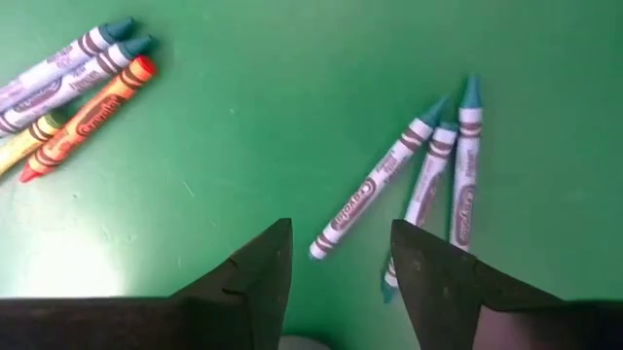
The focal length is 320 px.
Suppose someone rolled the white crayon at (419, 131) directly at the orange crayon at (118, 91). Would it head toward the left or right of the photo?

left

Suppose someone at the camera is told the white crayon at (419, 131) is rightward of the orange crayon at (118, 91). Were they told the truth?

yes

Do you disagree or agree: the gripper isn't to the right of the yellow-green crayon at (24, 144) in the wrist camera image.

disagree

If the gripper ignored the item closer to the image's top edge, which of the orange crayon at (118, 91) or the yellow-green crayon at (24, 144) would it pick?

the yellow-green crayon

